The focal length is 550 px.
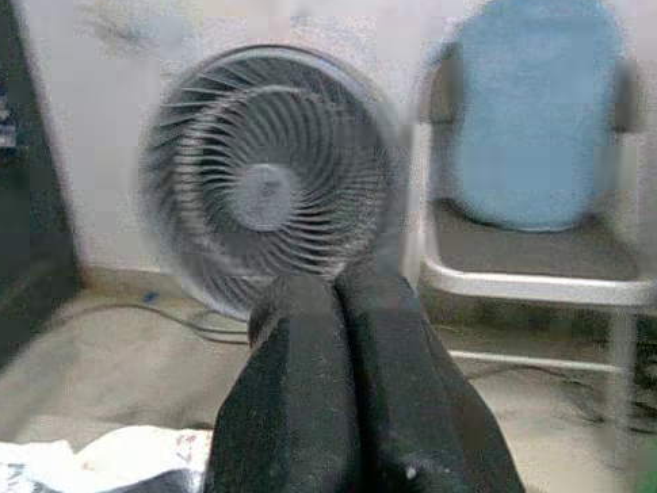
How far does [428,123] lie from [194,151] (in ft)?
2.269

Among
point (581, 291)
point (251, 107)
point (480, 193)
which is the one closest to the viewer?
point (251, 107)

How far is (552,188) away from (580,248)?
12.4cm

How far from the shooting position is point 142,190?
507 millimetres

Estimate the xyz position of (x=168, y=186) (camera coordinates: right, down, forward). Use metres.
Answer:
(-0.151, -0.056, 0.511)

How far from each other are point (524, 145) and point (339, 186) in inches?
24.97

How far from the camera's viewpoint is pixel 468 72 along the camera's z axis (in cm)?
103.6

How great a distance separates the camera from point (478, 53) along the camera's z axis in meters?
1.024

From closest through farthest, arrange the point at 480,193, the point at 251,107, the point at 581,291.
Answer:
the point at 251,107 → the point at 581,291 → the point at 480,193

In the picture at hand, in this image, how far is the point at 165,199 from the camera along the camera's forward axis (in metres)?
0.513

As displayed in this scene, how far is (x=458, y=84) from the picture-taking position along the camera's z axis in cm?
105.8

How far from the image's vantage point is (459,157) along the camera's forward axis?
3.470ft

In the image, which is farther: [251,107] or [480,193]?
[480,193]

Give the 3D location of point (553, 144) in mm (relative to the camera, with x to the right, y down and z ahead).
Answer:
(396, -180, 1007)

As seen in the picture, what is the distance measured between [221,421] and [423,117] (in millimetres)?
1081

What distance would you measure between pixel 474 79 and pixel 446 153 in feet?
0.511

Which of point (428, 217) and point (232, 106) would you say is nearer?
point (232, 106)

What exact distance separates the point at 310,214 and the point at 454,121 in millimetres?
667

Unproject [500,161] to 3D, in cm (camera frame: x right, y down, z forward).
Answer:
(31.0, -15.2, 102.6)

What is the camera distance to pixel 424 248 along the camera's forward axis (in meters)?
0.962

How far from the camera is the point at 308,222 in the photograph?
503mm

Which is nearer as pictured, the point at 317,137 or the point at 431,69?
the point at 317,137

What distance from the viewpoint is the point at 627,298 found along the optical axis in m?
0.885
